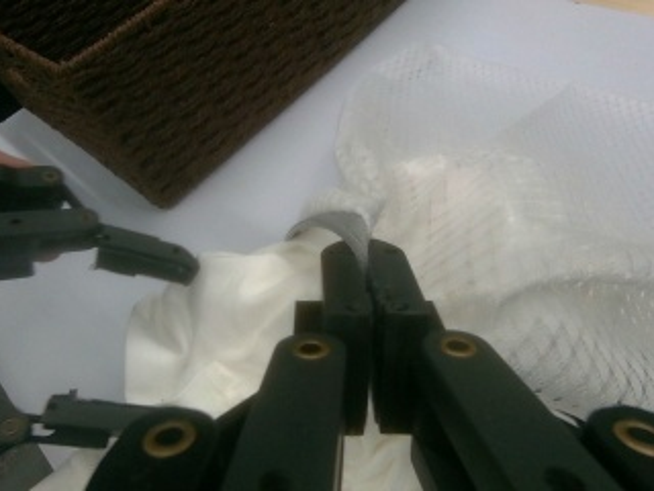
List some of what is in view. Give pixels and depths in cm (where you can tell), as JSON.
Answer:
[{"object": "cloth", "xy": [211, 307], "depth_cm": 16.6}, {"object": "grey zipper band", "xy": [342, 221]}]

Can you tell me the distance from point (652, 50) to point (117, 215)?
1.322ft

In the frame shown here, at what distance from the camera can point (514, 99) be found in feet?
1.034

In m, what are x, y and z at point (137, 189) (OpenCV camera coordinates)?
(-0.135, -0.040, 0.314)

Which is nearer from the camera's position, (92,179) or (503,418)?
(503,418)

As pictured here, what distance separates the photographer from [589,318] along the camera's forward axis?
0.665 ft

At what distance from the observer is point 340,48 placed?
14.46 inches

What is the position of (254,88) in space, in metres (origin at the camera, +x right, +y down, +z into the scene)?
(-0.053, -0.113, 0.319)

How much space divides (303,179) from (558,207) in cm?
16.2

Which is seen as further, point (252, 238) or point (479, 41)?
point (479, 41)

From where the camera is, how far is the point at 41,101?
321 mm

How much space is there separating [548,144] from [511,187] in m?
0.052

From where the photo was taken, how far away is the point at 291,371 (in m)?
0.066

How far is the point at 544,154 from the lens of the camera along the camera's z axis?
0.284 m

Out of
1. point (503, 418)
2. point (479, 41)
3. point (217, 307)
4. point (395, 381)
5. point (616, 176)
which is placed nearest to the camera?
point (503, 418)

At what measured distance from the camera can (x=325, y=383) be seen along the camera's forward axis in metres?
0.063

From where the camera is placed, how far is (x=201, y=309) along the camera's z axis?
170 mm

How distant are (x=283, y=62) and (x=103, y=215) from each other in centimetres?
17.8
